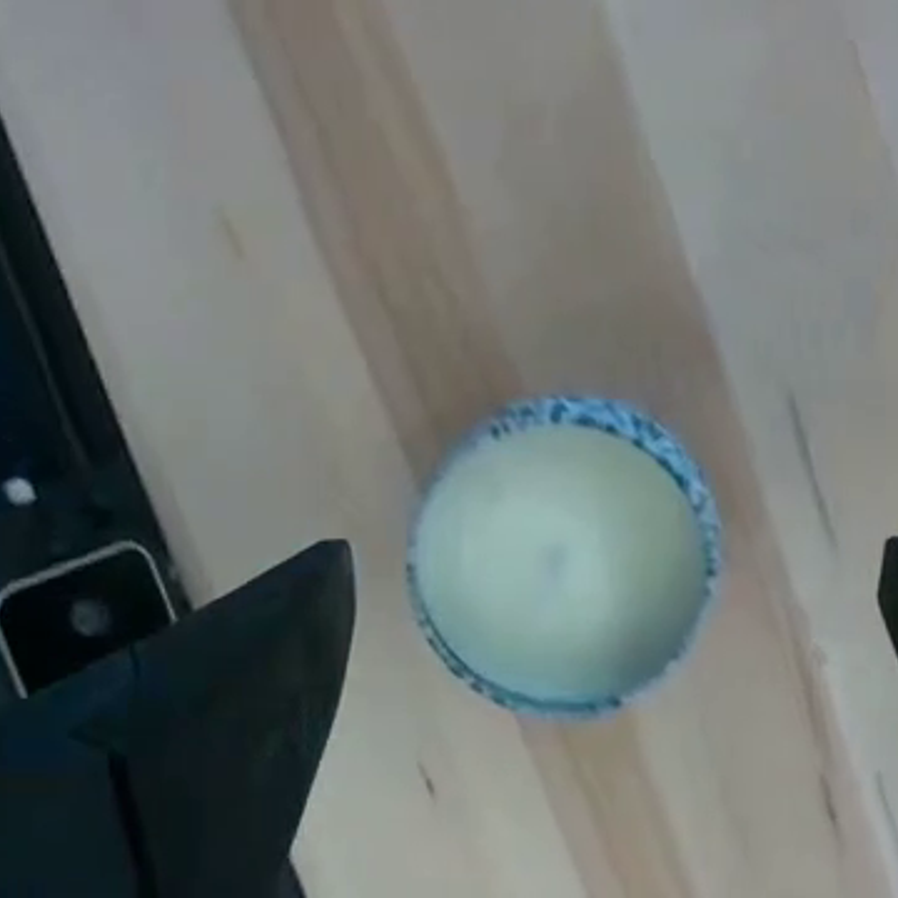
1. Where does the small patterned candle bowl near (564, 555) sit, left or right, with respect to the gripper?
Left.
